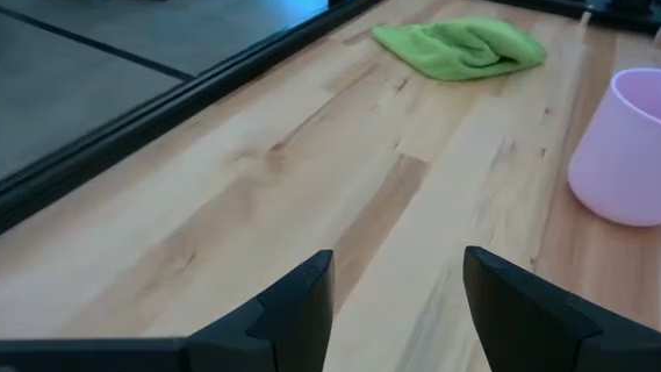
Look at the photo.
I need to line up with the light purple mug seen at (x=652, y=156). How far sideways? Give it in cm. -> 17.2 centimetres to the right.
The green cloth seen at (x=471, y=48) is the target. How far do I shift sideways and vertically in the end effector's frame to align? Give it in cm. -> 11.0 centimetres to the right, then 7.1 centimetres up.
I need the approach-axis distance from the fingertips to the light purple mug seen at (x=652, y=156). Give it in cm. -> About 13.5 centimetres.
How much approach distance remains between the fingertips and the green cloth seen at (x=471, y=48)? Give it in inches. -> About 14.1 inches.
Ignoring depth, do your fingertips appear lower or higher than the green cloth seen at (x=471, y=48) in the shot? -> Lower.
